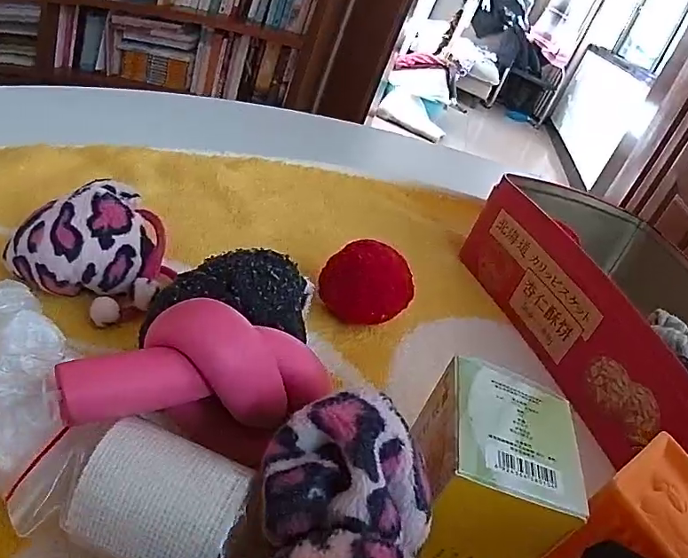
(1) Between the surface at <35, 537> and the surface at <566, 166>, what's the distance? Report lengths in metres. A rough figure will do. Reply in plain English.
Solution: ~4.1 m
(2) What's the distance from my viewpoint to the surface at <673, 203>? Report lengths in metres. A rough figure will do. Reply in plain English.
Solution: I'd say 1.1 m.
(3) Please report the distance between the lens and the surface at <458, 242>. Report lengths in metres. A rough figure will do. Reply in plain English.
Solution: The depth is 0.4 m.
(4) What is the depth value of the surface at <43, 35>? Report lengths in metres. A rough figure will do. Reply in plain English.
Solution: It's roughly 1.4 m from the lens.
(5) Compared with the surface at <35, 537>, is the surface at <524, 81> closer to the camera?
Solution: no
